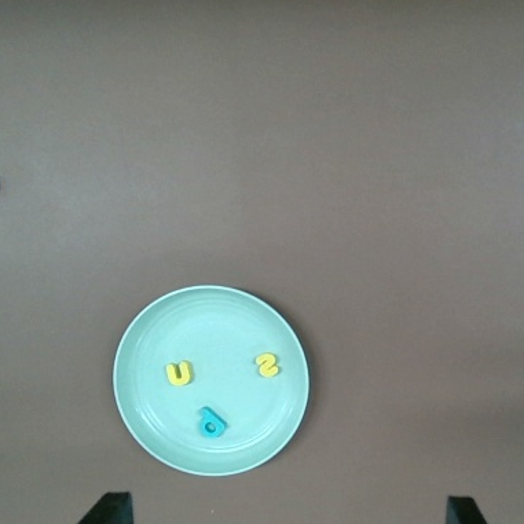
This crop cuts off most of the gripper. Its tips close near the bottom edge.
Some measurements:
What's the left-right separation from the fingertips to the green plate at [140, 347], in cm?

I'd say 18.0 cm to the left.

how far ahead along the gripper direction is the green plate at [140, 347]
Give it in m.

It's 0.386 m.

